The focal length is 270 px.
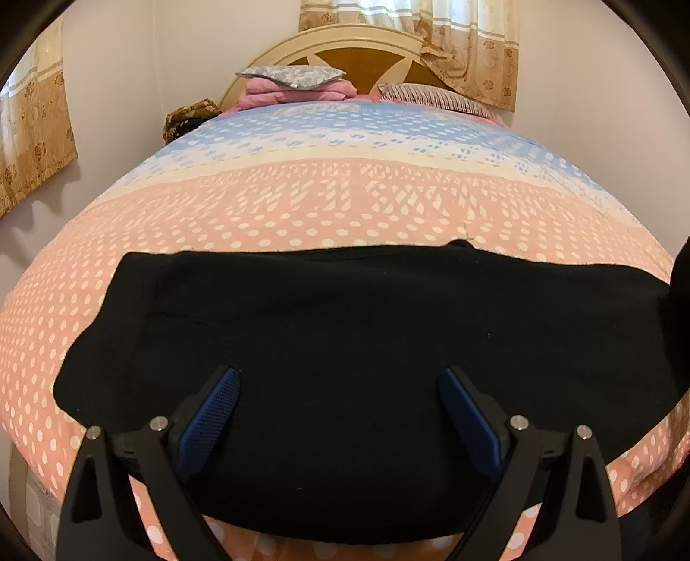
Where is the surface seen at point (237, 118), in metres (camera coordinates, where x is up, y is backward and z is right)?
(0.670, -0.780, -0.378)

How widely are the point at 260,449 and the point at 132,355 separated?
0.090m

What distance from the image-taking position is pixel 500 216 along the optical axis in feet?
0.783

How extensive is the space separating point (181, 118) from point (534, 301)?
1.771 meters

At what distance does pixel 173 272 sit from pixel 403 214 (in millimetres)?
200

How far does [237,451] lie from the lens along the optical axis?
86mm

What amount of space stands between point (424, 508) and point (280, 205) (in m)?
0.262

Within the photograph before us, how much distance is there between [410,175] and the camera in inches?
12.17

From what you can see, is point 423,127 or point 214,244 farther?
point 423,127

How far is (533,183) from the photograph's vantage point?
1.109ft

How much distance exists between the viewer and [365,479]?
0.081 metres

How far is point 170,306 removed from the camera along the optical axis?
0.431 feet

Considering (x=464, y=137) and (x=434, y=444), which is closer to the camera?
(x=434, y=444)

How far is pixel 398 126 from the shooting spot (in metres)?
0.569

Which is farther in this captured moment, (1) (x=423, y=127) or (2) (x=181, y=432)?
(1) (x=423, y=127)

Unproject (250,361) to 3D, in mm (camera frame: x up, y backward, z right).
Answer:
(-30, -114, -40)

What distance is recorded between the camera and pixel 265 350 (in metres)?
0.119
